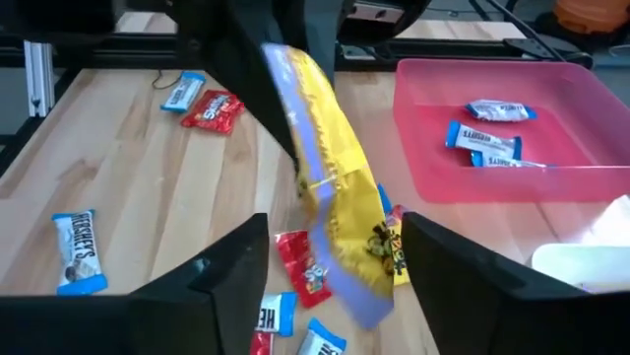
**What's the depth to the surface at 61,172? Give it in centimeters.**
Roughly 34.8 cm from the viewpoint.

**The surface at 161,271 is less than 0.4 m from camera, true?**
Yes.

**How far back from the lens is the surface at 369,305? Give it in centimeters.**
The depth is 10.1 cm.

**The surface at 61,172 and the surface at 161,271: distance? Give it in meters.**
0.180 m or so.

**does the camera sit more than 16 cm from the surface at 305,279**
Yes.

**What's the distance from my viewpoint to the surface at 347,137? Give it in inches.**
It's roughly 4.0 in from the lens.

